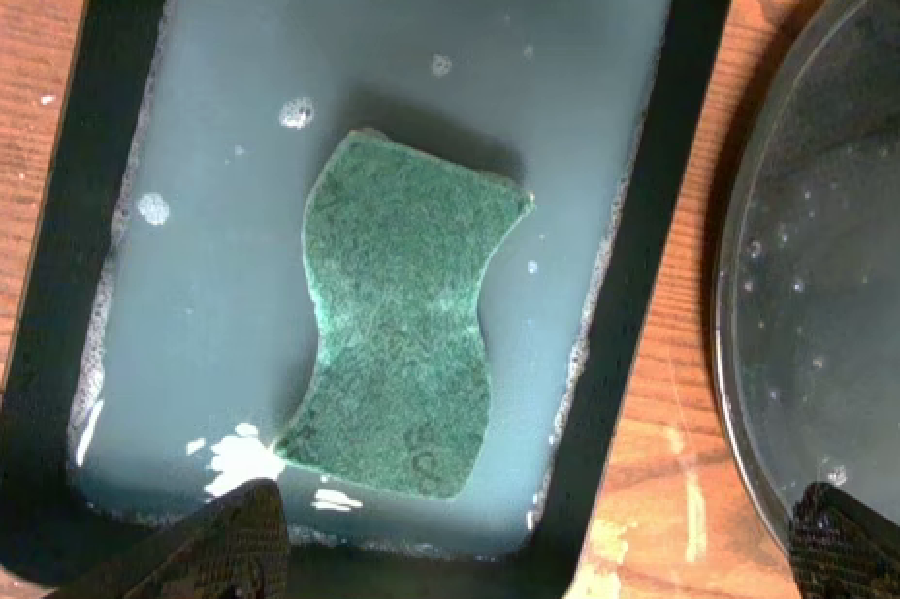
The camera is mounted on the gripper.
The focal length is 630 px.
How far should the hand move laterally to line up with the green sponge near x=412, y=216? My estimate is 1.7 inches left.
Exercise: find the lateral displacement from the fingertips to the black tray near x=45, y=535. 6.3 inches left, approximately.
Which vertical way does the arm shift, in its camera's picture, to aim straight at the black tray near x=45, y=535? Nudge it down.
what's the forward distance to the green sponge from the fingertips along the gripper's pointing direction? Around 5.0 inches forward.
